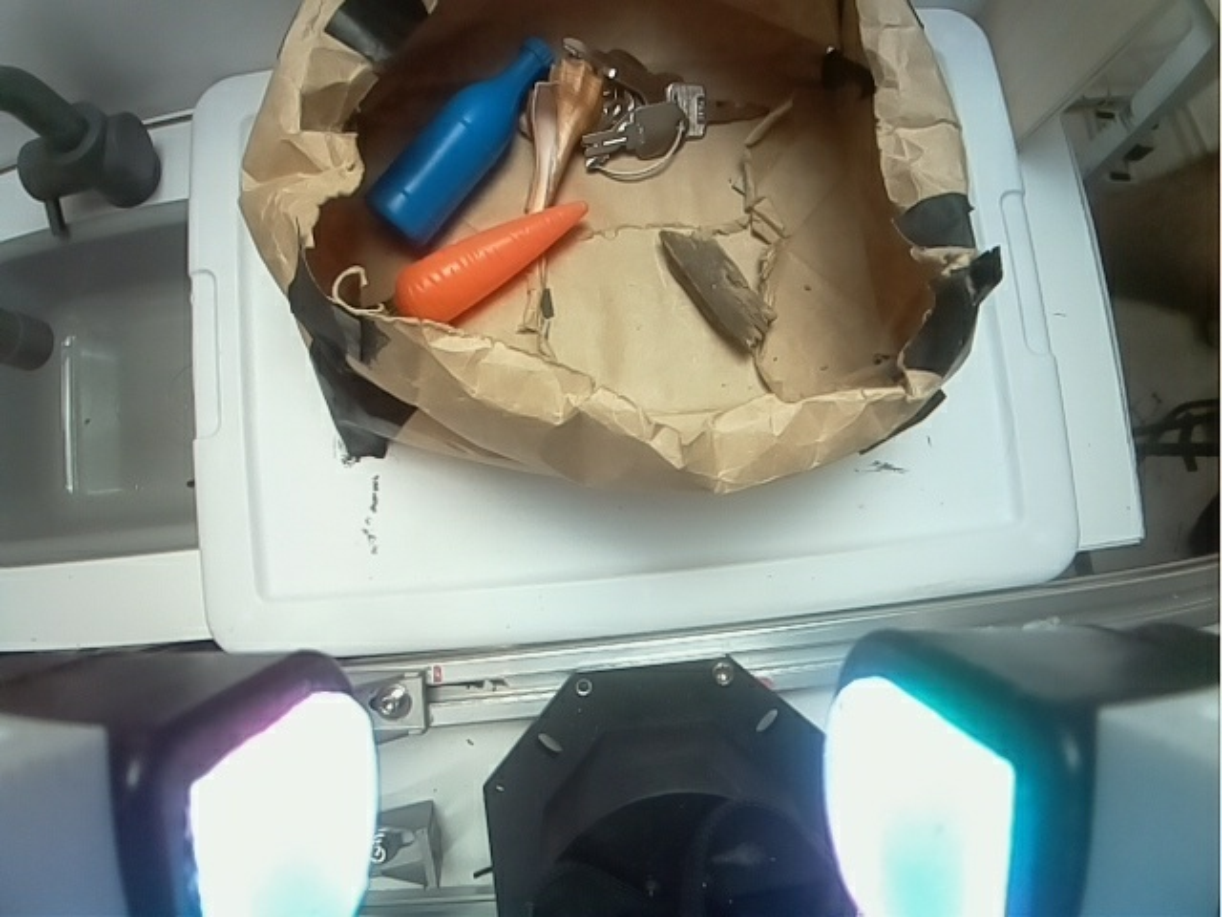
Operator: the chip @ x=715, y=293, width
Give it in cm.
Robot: Best guess: 2.5 centimetres.
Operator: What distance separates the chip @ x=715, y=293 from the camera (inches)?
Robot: Its depth is about 11.4 inches.
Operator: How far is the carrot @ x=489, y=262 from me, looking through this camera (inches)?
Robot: The camera is 11.2 inches from the carrot @ x=489, y=262.
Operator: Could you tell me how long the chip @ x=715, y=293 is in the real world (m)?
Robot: That's around 0.066 metres.
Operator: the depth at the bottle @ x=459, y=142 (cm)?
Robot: About 28.6 centimetres from the camera.
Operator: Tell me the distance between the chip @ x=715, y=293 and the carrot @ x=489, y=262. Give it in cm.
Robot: It comes to 10.4 centimetres.
